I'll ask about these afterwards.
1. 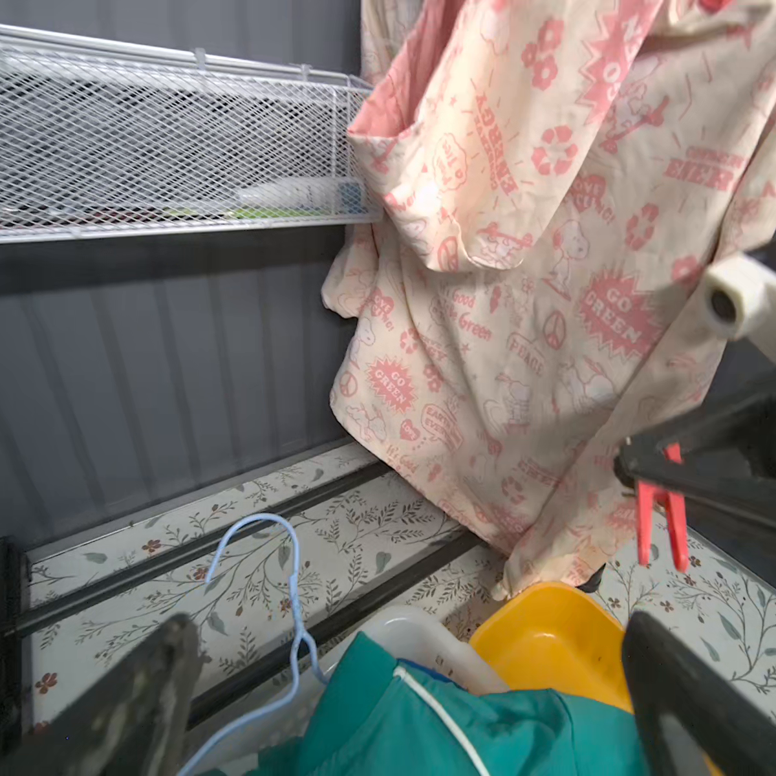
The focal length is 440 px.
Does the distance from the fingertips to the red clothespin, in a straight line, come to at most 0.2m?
yes
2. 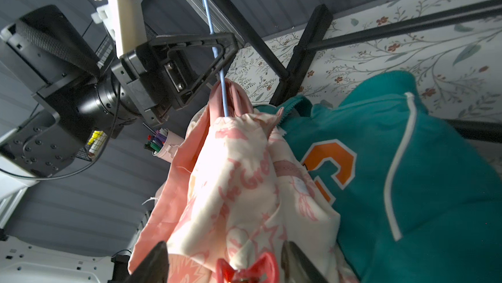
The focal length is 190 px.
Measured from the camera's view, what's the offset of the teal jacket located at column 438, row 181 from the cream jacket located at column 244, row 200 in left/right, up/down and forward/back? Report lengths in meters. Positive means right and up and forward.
(+0.129, +0.012, -0.002)
